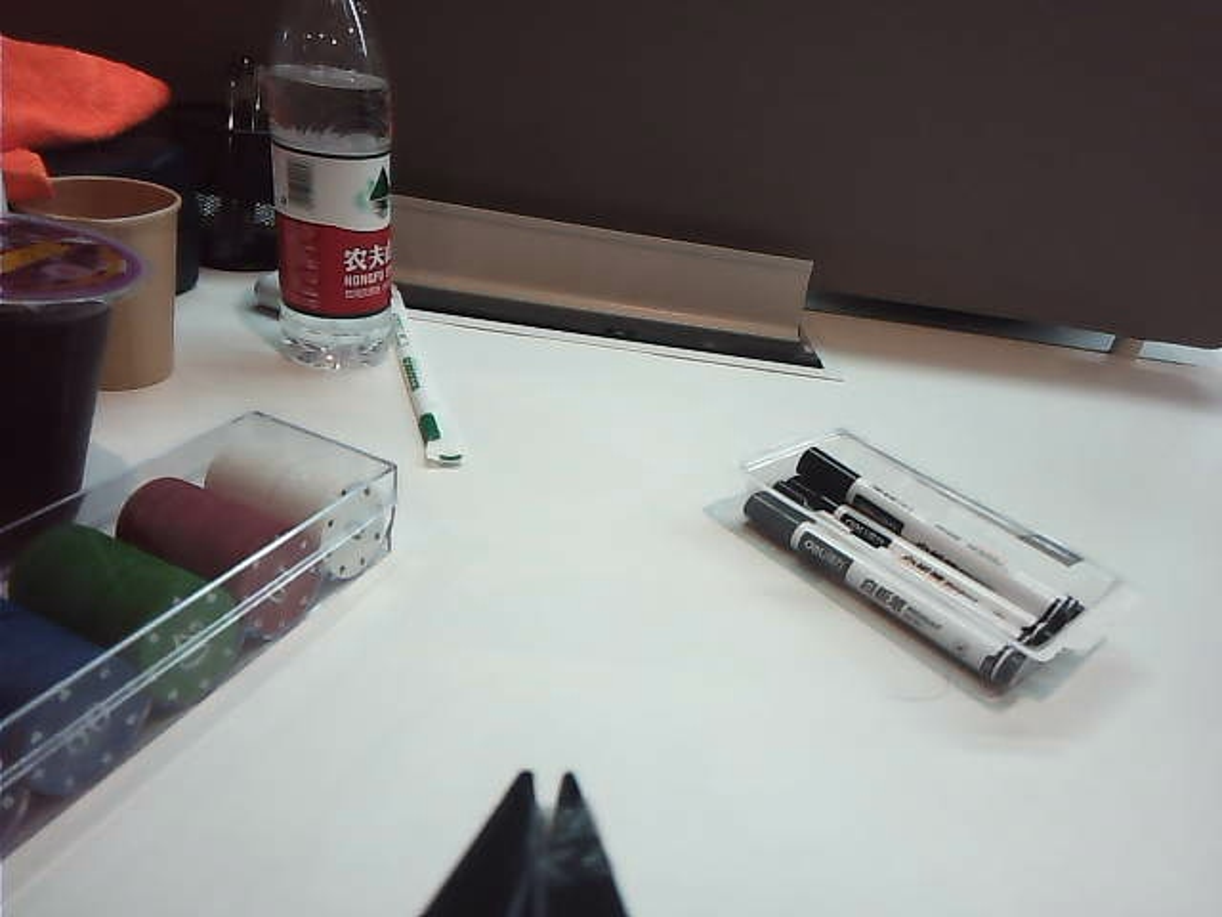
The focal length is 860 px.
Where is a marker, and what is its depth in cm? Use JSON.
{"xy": [875, 577], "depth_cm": 38.4}
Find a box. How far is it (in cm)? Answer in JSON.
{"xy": [167, 574], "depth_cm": 28.3}
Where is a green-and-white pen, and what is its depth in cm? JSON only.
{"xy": [443, 449], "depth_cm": 44.2}
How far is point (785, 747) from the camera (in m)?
0.309
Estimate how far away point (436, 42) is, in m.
0.634
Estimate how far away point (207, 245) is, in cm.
61.7
